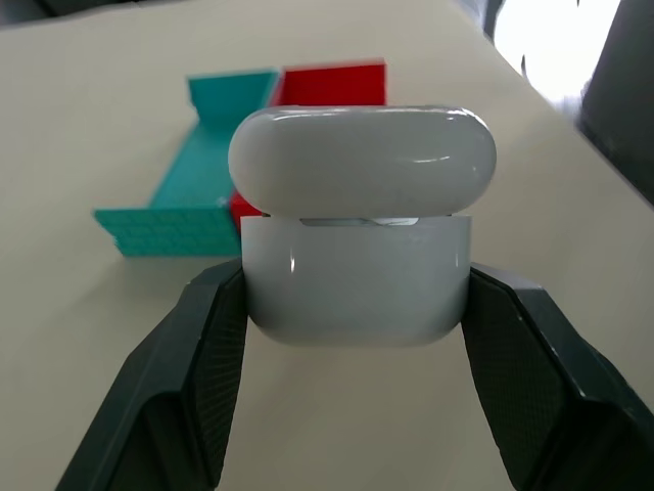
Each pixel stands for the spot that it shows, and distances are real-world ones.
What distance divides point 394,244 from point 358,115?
2.7 cm

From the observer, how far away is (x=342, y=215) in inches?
3.20

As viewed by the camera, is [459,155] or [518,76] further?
[518,76]

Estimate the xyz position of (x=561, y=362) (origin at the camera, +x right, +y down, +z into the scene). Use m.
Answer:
(0.036, 0.018, 0.061)

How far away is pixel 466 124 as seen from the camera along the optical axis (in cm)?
8.0

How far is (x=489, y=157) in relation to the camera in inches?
3.15

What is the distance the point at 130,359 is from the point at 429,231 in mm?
59

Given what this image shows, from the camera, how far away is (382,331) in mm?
85

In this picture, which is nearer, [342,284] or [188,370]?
[188,370]

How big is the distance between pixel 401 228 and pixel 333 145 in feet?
0.07

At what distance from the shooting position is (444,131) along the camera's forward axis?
0.258 feet

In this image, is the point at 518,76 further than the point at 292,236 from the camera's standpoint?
Yes

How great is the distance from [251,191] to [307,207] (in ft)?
0.04

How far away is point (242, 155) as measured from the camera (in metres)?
0.08

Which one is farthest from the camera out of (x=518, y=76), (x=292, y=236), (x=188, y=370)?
(x=518, y=76)

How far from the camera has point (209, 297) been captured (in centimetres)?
7.4

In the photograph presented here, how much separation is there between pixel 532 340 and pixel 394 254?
0.03 metres

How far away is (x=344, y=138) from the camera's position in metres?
0.08

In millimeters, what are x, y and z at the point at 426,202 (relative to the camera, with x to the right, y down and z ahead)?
(20, -9, 80)

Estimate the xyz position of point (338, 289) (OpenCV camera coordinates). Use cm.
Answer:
(0.2, 0.9, 8.5)

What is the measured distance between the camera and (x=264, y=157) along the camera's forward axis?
79 mm

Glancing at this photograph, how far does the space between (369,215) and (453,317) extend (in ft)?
0.10

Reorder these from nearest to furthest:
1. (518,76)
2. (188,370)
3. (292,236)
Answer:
(188,370)
(292,236)
(518,76)
